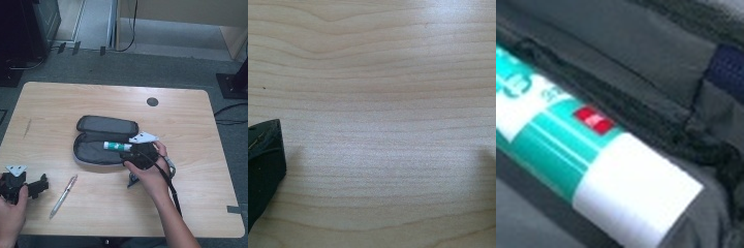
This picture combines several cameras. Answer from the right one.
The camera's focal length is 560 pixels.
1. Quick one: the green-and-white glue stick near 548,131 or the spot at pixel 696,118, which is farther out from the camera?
spot at pixel 696,118
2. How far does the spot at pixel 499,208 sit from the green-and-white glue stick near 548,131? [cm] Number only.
2.9
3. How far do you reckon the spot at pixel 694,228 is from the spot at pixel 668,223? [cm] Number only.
2.6
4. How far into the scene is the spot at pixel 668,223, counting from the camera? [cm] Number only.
13.7
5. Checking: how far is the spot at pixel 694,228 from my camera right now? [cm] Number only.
16.1
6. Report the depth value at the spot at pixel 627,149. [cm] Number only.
14.6
